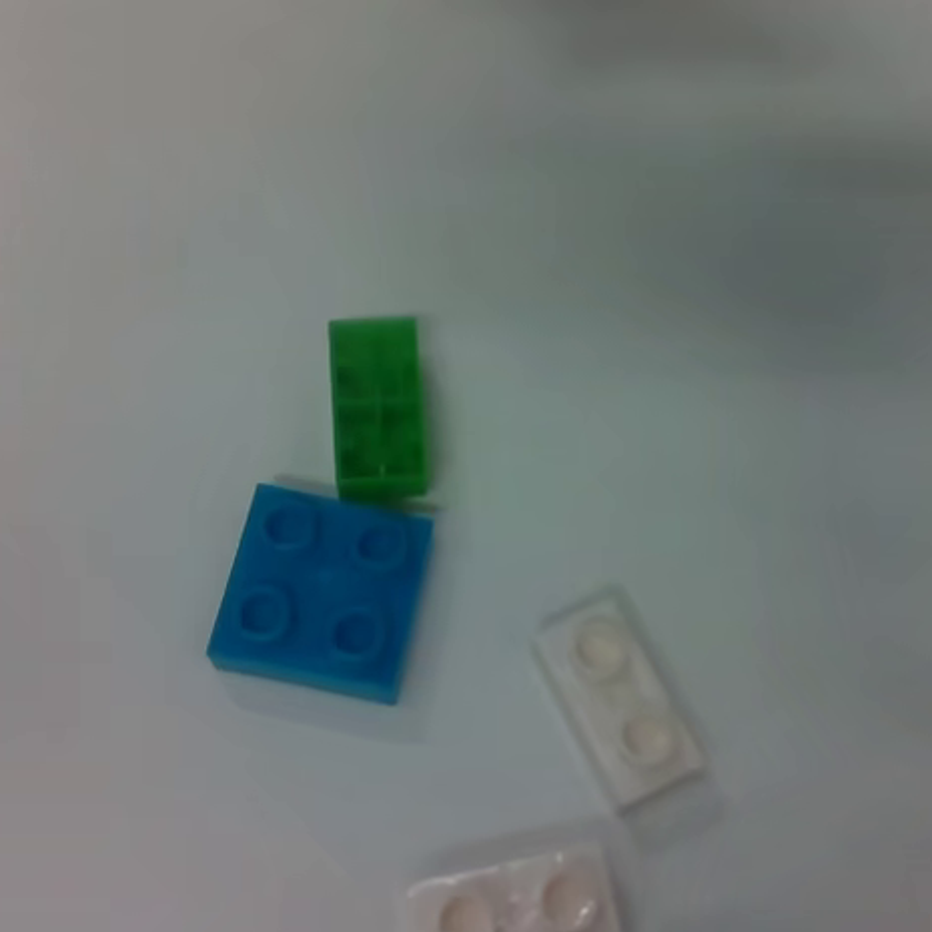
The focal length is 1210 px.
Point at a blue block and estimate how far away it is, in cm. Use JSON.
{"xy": [327, 572], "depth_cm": 19.8}
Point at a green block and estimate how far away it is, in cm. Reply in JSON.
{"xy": [377, 385], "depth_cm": 21.1}
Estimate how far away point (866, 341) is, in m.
0.23
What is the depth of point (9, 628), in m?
0.20
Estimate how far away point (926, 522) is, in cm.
21.9
